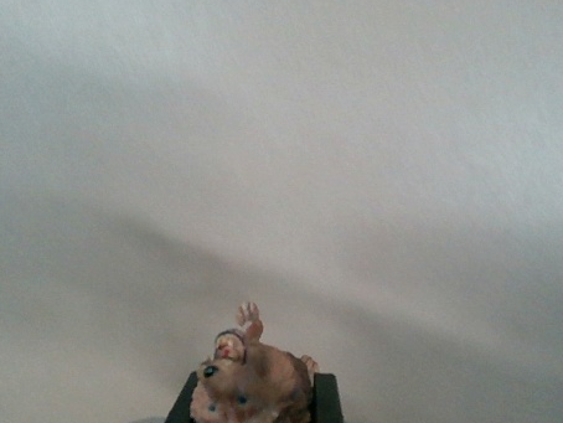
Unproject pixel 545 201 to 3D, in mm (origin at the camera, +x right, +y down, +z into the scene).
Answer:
(128, -5, 231)

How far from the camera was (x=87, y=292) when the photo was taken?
25.7 centimetres

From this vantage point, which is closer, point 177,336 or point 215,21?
point 215,21

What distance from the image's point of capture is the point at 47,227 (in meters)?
0.253

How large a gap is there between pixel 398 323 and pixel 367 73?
0.411ft

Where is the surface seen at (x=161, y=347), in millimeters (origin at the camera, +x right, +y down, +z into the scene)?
(-65, 74, 259)

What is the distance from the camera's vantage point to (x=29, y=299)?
0.855ft

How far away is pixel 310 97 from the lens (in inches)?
9.17

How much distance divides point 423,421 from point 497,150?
147 mm

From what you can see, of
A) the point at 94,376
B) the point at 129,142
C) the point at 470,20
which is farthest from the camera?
the point at 94,376

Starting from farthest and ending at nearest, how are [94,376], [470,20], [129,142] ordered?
[94,376]
[129,142]
[470,20]

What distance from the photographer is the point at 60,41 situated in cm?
23.9

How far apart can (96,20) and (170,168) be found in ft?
0.254

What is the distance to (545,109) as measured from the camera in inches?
8.84

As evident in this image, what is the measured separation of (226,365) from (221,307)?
0.452 feet

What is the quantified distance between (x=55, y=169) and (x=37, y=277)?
2.35 inches

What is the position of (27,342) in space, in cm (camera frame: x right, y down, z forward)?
(-14.1, 7.3, 26.5)

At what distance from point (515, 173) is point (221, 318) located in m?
0.165

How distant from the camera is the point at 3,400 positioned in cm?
27.2

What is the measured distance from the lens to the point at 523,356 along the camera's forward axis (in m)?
0.243

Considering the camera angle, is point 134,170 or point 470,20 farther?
point 134,170

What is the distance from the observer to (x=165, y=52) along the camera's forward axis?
235mm
